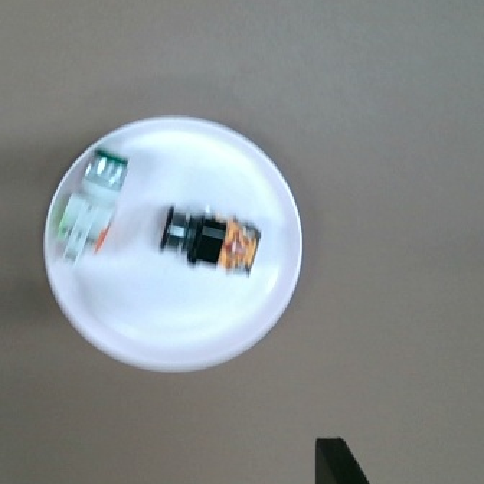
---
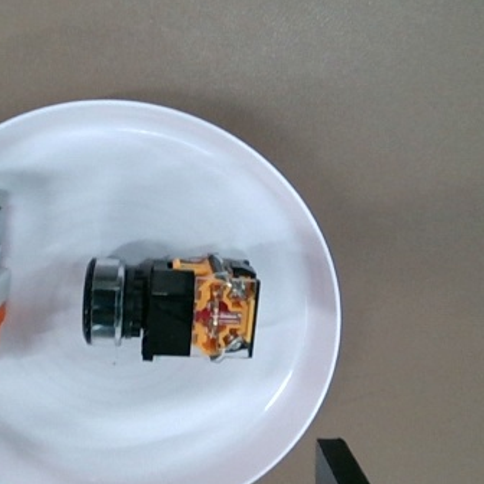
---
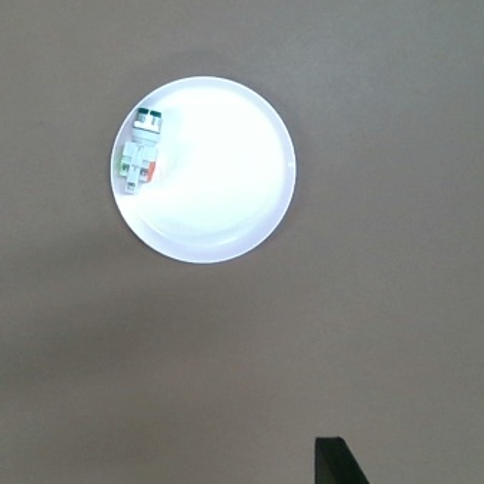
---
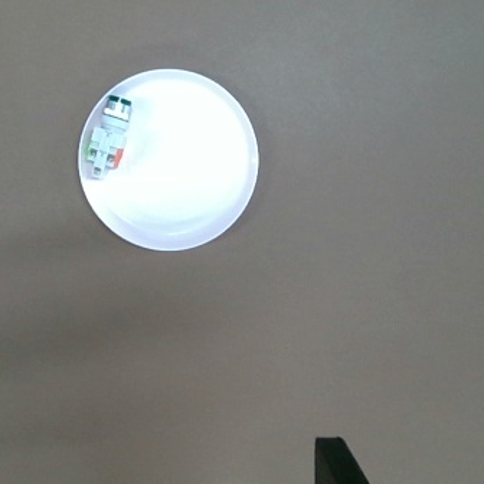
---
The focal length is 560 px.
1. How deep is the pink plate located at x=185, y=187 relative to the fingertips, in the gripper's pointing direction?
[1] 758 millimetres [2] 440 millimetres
2
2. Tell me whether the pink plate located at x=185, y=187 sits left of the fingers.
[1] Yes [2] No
2
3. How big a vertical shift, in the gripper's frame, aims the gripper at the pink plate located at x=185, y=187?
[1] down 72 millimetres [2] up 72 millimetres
2
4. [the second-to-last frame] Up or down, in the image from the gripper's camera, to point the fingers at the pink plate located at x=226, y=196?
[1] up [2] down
1
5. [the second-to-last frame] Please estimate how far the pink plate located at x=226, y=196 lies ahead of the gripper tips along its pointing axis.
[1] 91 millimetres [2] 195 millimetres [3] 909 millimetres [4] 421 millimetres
4
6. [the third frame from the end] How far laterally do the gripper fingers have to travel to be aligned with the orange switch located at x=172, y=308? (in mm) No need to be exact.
right 5 millimetres
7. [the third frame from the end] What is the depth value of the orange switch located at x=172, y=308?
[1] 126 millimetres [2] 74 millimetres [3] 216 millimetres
3
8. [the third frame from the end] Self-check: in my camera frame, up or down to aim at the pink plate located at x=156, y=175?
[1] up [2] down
1
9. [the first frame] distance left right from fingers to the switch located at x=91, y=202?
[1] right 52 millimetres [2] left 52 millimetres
2
